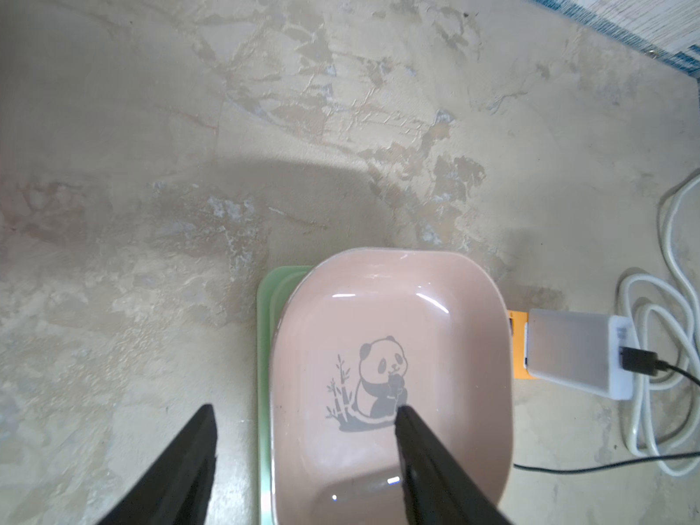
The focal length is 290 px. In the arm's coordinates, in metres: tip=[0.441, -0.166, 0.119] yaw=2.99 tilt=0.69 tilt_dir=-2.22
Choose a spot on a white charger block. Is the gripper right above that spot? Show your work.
White charger block: at (575, 341)
Spot straight below the gripper: (254, 360)
Offset right in the image ≈ 0.223 m
Offset up in the image ≈ 0.004 m
Image right, in the arm's axes = (cos(yaw), sin(yaw)) = (cos(2.99), sin(2.99)) = (-0.989, 0.151)
Image up, in the arm's axes = (-sin(yaw), cos(yaw)) = (-0.151, -0.989)
Move = offset right * image right + offset up * image up = 0.223 * (-0.989, 0.151) + 0.004 * (-0.151, -0.989) = (-0.221, 0.030) m
Goal = tip + move = (0.441, -0.166) + (-0.221, 0.030) = (0.220, -0.136) m
Length of the move = sqrt((-0.221)^2 + 0.030^2) = 0.223 m
Lined up (within 0.02 m)? 0.223 >= 0.02, so no
